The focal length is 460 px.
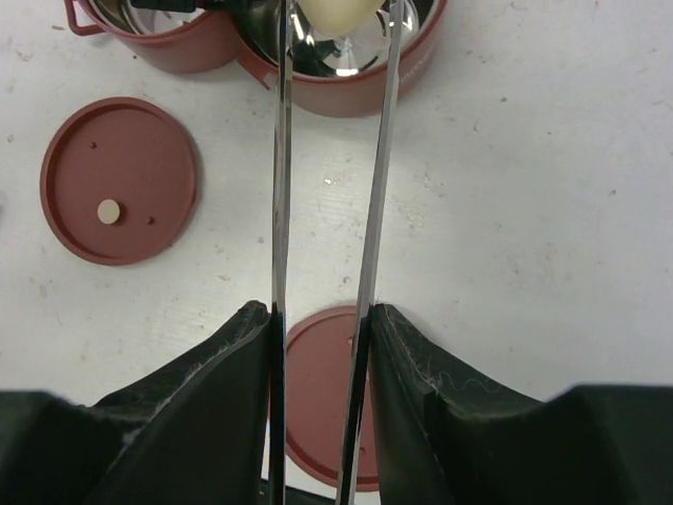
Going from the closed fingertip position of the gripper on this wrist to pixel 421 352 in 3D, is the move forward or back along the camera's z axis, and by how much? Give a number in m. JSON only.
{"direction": "back", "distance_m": 0.053}

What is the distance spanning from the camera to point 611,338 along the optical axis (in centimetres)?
34.0

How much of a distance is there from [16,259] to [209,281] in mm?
191

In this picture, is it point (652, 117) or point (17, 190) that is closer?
point (652, 117)

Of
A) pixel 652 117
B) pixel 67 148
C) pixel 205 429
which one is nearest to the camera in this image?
pixel 205 429

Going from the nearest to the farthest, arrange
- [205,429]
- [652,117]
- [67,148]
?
[205,429] → [652,117] → [67,148]

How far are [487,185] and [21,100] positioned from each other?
1.383 feet

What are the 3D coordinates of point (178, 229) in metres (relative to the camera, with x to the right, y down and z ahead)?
(-0.133, -0.019, 0.379)

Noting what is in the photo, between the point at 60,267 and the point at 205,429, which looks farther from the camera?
the point at 60,267

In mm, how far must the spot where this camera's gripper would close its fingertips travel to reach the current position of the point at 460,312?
232

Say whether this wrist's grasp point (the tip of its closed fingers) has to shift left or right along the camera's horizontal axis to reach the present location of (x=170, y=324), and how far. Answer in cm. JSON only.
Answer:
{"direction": "left", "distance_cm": 13.7}

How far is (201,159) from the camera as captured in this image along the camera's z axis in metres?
0.387

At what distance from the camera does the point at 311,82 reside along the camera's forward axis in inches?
11.88

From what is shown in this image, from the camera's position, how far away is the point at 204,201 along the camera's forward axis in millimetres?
387

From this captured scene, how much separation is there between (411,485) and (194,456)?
38mm

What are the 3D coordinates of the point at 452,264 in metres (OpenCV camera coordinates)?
(0.090, 0.009, 0.357)

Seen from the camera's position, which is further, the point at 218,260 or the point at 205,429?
the point at 218,260

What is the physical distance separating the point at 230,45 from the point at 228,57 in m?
0.016

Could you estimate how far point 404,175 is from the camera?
363mm

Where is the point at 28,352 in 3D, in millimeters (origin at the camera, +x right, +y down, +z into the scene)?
(-282, 92, 410)

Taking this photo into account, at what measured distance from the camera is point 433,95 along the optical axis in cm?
36.0

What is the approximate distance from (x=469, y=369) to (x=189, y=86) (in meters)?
0.375

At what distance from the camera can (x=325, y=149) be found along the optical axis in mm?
372

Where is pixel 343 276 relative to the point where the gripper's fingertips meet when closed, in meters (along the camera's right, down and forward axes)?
(0.011, 0.001, 0.220)

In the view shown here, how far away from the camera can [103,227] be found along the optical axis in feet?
1.294

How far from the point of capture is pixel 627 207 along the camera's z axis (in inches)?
13.36
